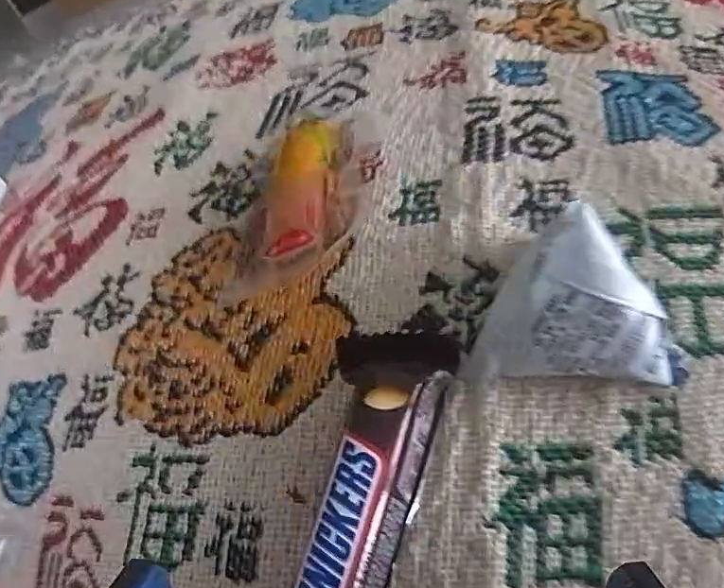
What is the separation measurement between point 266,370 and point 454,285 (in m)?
0.062

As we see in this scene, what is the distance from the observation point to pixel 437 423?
14.9 cm

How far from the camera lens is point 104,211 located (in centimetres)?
26.0

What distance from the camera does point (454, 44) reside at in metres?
0.249

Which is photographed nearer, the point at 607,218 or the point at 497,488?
the point at 497,488

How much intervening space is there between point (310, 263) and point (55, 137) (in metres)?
0.253

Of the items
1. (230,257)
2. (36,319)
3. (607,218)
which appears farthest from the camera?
(36,319)

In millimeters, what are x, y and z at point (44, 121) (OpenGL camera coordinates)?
(-228, 135, -368)

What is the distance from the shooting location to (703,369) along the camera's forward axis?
134mm

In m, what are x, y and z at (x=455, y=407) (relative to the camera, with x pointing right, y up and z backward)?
(0.025, -0.030, -0.150)

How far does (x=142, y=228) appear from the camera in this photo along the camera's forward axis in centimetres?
24.1

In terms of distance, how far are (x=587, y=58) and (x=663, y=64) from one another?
0.033 metres

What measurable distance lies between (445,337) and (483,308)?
2.4cm

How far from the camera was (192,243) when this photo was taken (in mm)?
223

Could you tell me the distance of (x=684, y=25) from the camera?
0.223 m

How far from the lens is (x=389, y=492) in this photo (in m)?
0.128

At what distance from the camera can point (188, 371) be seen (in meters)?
0.186

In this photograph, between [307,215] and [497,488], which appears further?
[307,215]

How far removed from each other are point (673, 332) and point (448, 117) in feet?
0.394

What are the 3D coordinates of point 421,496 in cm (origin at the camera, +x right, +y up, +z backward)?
(1.5, -5.1, -14.0)

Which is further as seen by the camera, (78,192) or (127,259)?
(78,192)

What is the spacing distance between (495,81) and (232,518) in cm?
18.9

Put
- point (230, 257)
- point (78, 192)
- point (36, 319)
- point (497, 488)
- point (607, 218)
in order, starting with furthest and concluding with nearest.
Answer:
point (78, 192) → point (36, 319) → point (230, 257) → point (607, 218) → point (497, 488)
